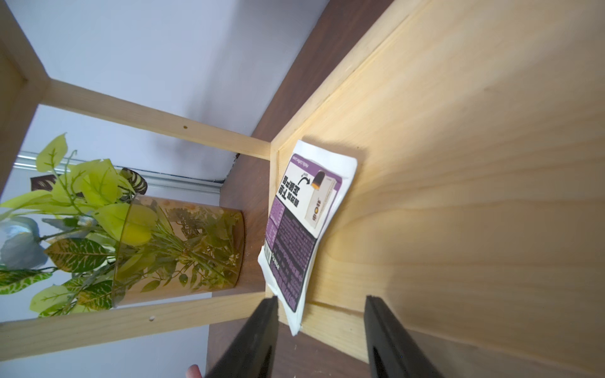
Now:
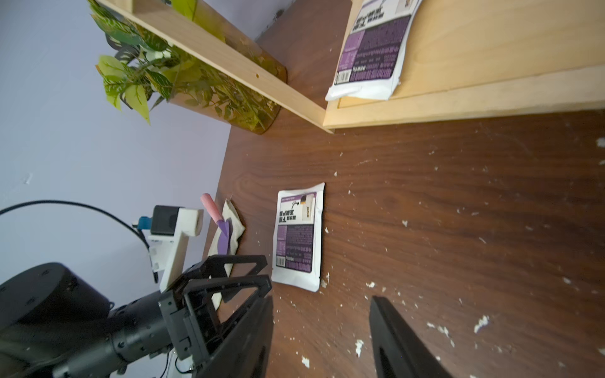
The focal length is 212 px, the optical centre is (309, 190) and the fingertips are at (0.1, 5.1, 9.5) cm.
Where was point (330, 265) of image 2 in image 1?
out of view
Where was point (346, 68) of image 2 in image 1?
[268, 244]
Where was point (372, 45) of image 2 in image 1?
[286, 241]
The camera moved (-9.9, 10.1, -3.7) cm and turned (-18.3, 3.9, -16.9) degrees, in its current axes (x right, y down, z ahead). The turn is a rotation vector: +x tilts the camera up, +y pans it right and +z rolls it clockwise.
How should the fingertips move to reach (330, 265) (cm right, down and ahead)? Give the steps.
In image 1: out of view, so can't triangulate
Depth ≈ 24.6 cm
Right of the camera ≈ 2.4 cm
Down from the camera ≈ 8.1 cm
Offset = (right, down, depth) - fingertips = (2.4, 8.1, 24.6) - (0.1, 5.1, 9.5) = (2.3, 3.0, 15.1) cm
Between the fingers? no
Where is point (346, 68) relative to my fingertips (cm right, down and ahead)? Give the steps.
In image 1: (268, 244)
Lens distortion: small
Corrected for the turn = (268, 244) rotated by (18.3, -3.9, 16.9) degrees = (250, 160)
Shift in x = 250 - 346 = -96 px
Pixels from centre = 250 - 309 = -59 px
Depth = (focal length · move right - pixels from centre · move ahead) / shift = (212 · (-9.9) - (-59) · (-3.7)) / (-96) = (-2098.8 - 218.3) / (-96) = -2317.1 / (-96) = 24.1 cm
Right of the camera ≈ 4.1 cm
Down from the camera ≈ -12.9 cm
Offset = (right, down, depth) - fingertips = (4.1, -12.9, 24.1) - (0.1, 5.1, 9.5) = (4.0, -18.0, 14.6) cm
Between the fingers? no
